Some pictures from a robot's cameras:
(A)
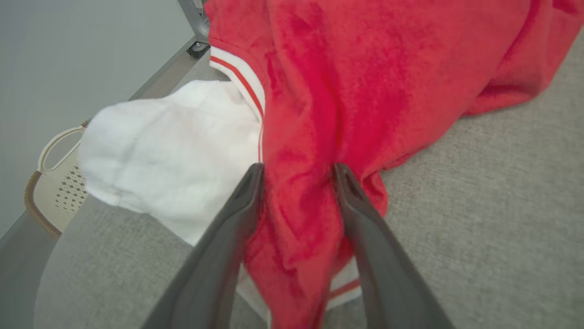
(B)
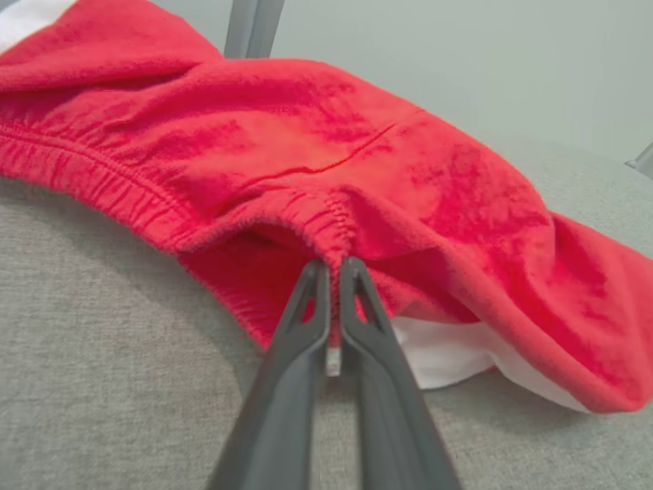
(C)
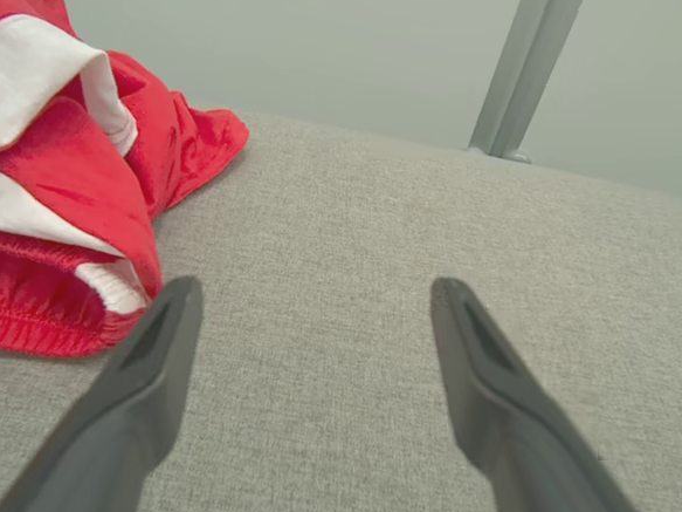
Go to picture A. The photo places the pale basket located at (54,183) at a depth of 16.0 in.
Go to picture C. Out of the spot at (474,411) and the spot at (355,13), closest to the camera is the spot at (474,411).
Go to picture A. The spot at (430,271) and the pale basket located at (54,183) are 23.9 in apart.
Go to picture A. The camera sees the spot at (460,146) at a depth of 4.2 in.
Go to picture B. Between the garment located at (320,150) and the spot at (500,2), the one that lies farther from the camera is the spot at (500,2).
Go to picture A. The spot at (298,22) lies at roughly 4.3 in from the camera.
